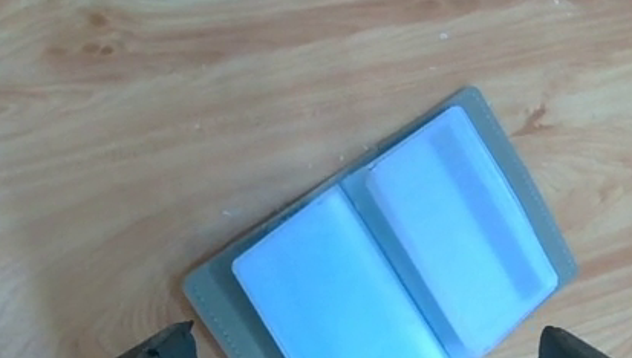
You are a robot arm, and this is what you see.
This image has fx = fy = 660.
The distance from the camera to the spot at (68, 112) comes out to 25cm.
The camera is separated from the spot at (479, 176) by 29cm.
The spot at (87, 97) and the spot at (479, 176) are 16cm apart.
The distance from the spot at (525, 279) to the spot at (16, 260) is 20cm.
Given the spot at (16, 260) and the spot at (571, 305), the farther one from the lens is the spot at (571, 305).
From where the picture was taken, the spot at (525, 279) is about 28cm away.
